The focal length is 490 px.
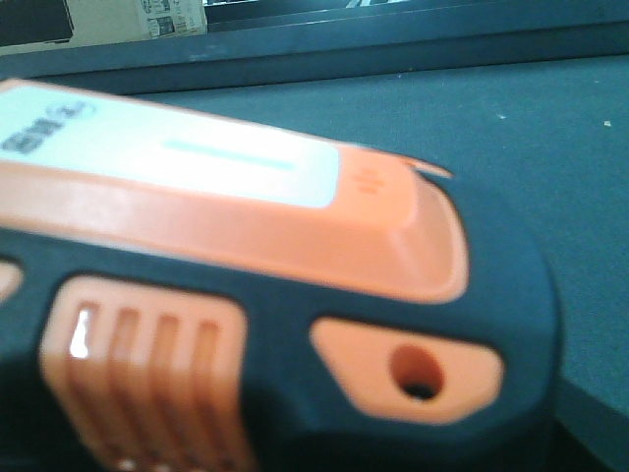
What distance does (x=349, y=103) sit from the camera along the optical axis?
0.608 metres

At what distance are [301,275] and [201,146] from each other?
28 mm

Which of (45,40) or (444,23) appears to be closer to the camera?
(444,23)

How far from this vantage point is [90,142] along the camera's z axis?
0.069 metres

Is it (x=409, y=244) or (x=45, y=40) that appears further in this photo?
(x=45, y=40)

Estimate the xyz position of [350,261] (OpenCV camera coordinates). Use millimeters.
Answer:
(4, 5, 60)

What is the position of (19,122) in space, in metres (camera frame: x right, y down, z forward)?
(-0.042, -0.014, 0.070)

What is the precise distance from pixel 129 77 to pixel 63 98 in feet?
2.442

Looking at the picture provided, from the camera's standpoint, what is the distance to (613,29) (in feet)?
1.980

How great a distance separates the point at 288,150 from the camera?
3.00 inches

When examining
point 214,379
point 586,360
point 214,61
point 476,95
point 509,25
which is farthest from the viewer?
point 214,61

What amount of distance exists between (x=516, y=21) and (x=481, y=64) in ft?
0.209

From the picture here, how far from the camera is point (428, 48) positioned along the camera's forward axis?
0.653m

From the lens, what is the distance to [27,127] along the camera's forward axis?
70 millimetres

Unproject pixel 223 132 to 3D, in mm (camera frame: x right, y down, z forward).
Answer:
(-14, -14, 77)

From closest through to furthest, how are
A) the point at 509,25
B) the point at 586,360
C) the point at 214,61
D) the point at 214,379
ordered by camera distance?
the point at 214,379, the point at 586,360, the point at 509,25, the point at 214,61

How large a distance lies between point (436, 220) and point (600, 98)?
1.791 feet

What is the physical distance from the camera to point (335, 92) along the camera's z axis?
0.645 m

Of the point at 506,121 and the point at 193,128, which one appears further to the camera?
the point at 506,121

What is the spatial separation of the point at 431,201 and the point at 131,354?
44mm

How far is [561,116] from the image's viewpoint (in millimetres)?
496

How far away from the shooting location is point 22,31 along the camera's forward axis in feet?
2.516
